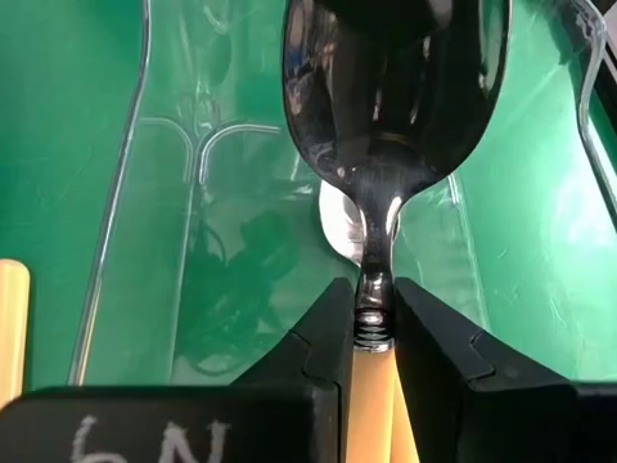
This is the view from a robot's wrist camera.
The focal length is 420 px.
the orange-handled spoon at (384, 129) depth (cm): 9.3
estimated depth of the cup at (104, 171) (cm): not visible
